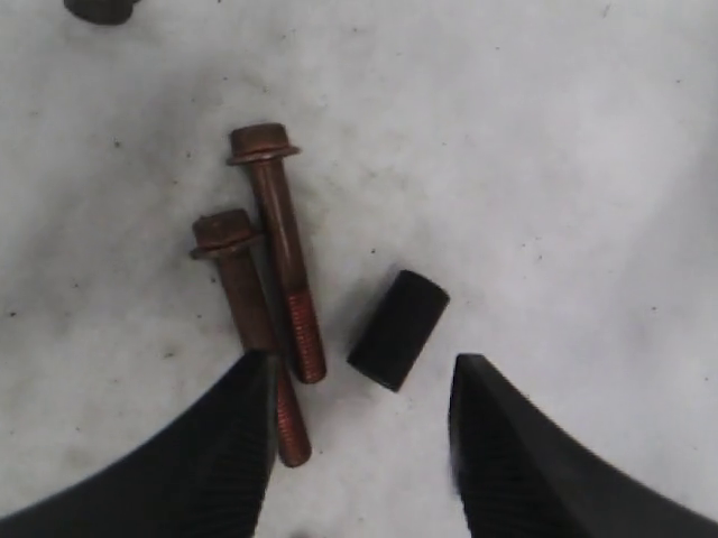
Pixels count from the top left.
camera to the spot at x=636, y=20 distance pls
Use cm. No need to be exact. About 18 centimetres.
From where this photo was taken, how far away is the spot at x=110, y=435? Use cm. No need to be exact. Looks like 13 centimetres.
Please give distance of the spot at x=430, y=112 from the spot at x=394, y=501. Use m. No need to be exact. ~0.11 metres
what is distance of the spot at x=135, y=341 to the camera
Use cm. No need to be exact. Somewhere near 13 centimetres.
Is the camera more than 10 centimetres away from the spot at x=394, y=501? Yep
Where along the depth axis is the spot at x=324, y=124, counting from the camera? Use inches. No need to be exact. About 6 inches from the camera.
